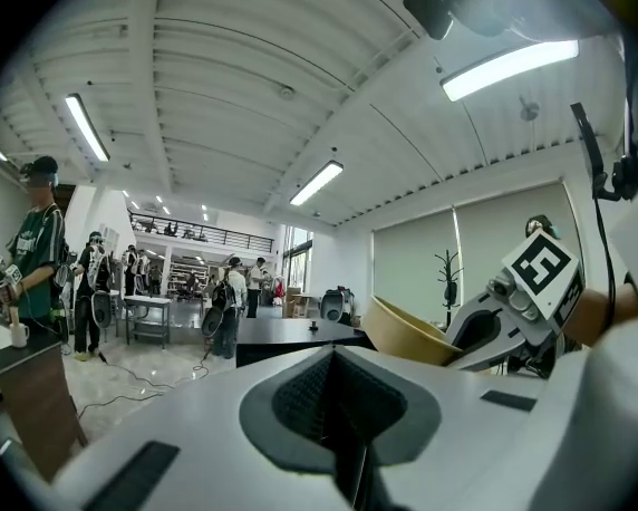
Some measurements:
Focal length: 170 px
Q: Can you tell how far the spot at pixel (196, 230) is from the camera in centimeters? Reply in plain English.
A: Close to 405 centimeters.
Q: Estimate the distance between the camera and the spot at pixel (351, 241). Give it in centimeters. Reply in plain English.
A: It's roughly 365 centimeters from the lens.
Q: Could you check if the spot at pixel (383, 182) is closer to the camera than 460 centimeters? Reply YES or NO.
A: YES
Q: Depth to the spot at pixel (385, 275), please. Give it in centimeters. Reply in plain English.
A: 307 centimeters or so.
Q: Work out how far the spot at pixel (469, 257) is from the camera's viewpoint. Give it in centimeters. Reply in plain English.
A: The depth is 189 centimeters.
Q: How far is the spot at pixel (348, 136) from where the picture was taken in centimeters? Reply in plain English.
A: Roughly 163 centimeters from the viewpoint.
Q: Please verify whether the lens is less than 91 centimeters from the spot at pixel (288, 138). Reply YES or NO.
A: NO
